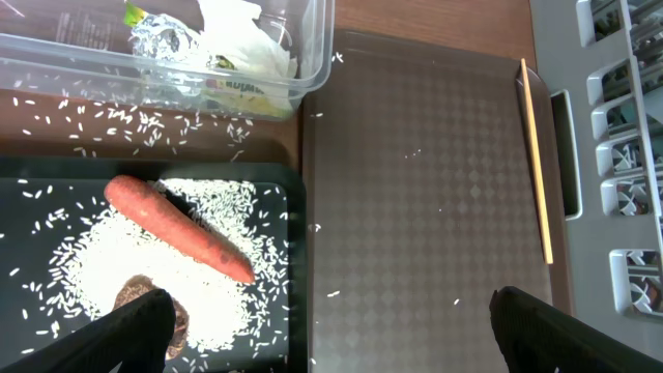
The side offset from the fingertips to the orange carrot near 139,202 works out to one hundred forty-six millimetres left.
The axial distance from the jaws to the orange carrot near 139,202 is one hundred fifty millimetres.
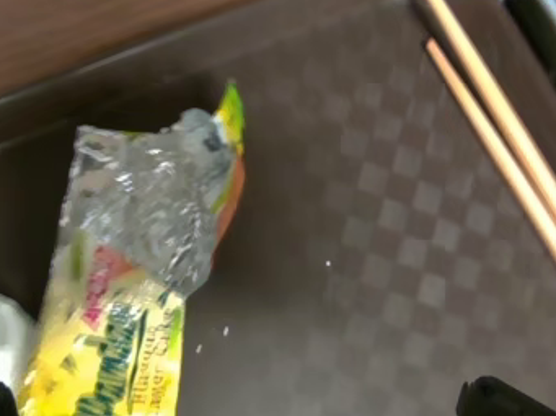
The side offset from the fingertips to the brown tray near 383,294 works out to fifty-nine millimetres right.
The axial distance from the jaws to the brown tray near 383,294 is one hundred ten millimetres.
